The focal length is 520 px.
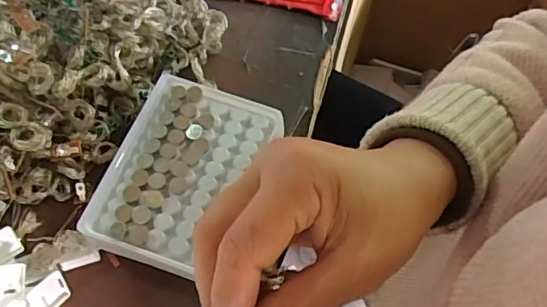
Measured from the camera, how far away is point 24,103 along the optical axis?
361 mm

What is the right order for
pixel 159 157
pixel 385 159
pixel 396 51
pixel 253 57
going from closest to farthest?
pixel 385 159 → pixel 159 157 → pixel 253 57 → pixel 396 51

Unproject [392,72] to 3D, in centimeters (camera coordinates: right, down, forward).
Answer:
(28.3, -19.2, 122.7)

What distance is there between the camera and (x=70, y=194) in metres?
0.36

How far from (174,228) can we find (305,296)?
0.477 ft

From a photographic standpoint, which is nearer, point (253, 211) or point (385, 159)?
point (253, 211)

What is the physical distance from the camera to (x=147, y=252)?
1.055ft

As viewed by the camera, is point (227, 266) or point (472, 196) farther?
point (472, 196)

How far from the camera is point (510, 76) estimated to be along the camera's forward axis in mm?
299

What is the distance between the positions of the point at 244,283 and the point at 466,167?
12.9 cm

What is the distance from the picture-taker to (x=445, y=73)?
0.32 metres

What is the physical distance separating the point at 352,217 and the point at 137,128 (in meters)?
0.21

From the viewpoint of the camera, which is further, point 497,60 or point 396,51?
point 396,51

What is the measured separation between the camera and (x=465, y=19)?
108.1 cm

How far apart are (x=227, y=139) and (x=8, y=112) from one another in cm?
15.1

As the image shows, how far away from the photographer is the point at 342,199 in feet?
0.68

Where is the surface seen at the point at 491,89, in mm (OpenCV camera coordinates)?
(123, -36, 290)

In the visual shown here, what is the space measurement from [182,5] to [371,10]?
77.1 centimetres

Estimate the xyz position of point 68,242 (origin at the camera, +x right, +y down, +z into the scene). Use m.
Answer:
(-0.133, 0.058, 0.335)

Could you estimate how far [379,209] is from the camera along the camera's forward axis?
0.703ft

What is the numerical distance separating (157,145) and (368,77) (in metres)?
0.96

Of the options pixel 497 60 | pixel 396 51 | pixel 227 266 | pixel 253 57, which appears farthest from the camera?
pixel 396 51

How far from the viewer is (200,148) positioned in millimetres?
352
